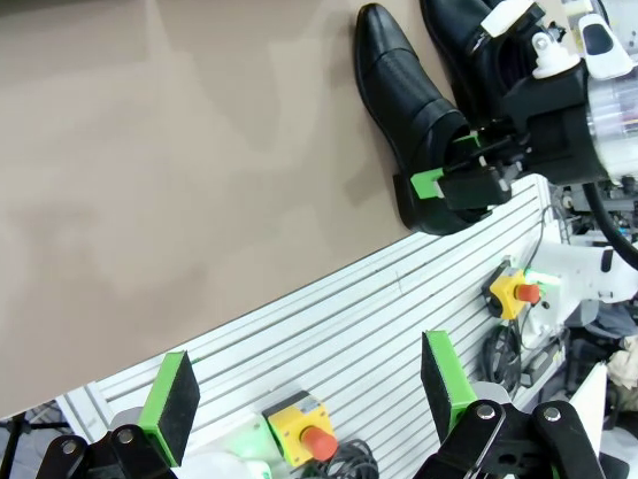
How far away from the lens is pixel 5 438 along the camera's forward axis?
0.94 meters

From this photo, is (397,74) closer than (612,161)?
No

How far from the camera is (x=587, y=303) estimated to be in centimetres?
176.8

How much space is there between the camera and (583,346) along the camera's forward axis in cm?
246.8

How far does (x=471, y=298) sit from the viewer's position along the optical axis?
0.77 metres

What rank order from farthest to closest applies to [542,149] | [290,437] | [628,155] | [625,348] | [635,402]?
[625,348], [635,402], [290,437], [542,149], [628,155]

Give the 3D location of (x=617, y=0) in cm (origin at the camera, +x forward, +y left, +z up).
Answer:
(271.6, -285.5, 223.1)

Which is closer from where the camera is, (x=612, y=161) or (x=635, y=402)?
(x=612, y=161)

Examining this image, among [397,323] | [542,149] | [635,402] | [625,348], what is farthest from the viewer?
[625,348]

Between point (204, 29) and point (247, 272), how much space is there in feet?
0.78

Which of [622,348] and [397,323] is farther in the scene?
[622,348]

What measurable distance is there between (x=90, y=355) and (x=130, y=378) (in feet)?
0.55

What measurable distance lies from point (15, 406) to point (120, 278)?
158 mm

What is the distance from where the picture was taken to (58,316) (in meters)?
0.30

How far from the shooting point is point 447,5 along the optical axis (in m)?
0.47

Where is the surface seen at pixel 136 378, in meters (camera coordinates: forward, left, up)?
(0.464, 0.226, -0.174)

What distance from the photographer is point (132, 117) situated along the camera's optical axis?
12.79 inches

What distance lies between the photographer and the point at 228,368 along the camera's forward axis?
526mm

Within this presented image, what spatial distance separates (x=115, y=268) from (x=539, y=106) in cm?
36.3

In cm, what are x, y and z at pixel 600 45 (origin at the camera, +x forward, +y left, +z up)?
(22.7, -20.4, 13.8)

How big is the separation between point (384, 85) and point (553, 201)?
0.74 meters

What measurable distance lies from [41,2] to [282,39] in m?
0.24

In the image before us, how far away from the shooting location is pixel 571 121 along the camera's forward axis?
0.25 meters
